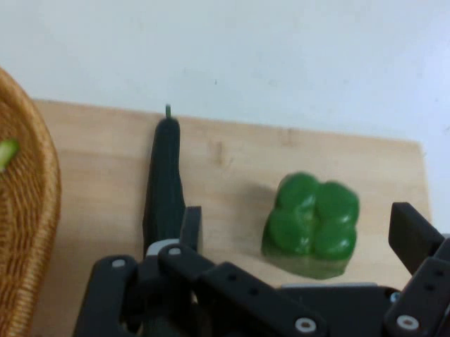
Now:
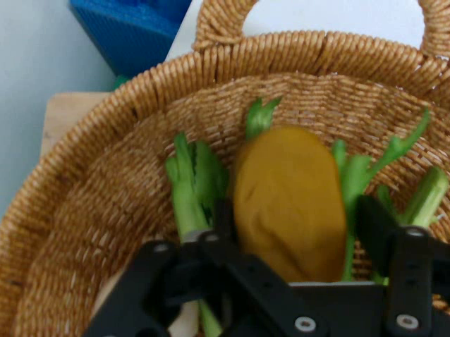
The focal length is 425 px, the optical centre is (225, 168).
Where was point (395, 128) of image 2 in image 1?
out of view
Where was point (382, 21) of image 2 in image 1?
[38, 54]
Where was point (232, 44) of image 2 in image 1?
out of view
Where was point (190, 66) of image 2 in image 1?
out of view
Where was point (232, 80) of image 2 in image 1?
out of view
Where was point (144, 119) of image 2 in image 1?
out of view
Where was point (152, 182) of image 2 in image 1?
out of view
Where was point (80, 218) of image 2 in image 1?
out of view
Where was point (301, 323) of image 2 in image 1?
on the gripper
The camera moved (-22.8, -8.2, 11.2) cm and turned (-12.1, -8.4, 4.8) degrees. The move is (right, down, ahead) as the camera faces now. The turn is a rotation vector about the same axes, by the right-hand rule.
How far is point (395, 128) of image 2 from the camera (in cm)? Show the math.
In image 1: out of view, so can't triangulate
Depth ≈ 21.3 cm
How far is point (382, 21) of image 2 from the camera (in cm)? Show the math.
In image 1: (38, 54)
Lens distortion: small
Corrected for the turn = (38, 54) rotated by (12.1, 8.4, -4.8) degrees = (85, -26)
Shift in x = 85 − 382 = -297 px
Pixels from centre = 85 − 225 = -140 px
Depth = (focal length × move right − pixels from centre × move ahead) ÷ shift = (425 × (-22.8) − (-140) × 11.2) ÷ (-297) = (-9690 − (-1568)) ÷ (-297) = -8122 ÷ (-297) = 27.3 cm
